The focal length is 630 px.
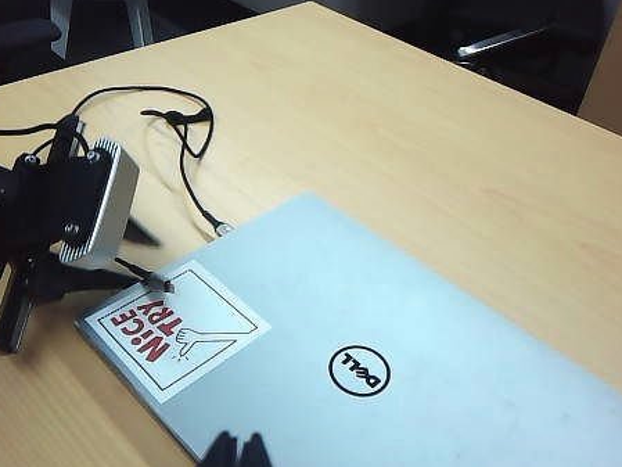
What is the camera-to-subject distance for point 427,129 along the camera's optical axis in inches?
27.66

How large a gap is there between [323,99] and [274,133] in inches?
3.95

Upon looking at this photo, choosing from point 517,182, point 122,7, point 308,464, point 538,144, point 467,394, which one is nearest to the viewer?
point 308,464

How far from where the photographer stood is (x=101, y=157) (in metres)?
0.354

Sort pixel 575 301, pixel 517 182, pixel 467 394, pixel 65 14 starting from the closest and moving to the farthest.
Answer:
pixel 467 394 → pixel 575 301 → pixel 517 182 → pixel 65 14

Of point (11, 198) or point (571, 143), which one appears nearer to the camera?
point (11, 198)

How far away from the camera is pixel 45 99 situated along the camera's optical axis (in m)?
0.684

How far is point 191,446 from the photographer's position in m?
0.363

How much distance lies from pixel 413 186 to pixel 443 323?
0.198 meters

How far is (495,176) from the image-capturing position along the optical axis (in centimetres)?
64.1

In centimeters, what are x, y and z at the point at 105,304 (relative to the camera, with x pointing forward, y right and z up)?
(43.7, -14.2, -4.9)

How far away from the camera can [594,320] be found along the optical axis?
49.5 cm

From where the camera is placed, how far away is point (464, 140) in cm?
69.0

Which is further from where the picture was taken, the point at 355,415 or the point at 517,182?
the point at 517,182

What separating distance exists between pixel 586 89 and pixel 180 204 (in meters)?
1.831

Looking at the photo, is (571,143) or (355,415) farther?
(571,143)

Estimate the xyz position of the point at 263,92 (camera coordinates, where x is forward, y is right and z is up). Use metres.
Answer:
(0.737, -0.056, 0.167)

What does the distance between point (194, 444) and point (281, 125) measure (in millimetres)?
400

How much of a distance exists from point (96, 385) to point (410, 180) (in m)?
0.352

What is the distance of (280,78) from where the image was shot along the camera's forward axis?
76.9 cm

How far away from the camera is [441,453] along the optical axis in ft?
1.225

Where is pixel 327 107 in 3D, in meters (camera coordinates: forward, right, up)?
(0.723, 0.019, 0.146)

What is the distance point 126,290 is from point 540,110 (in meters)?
0.549
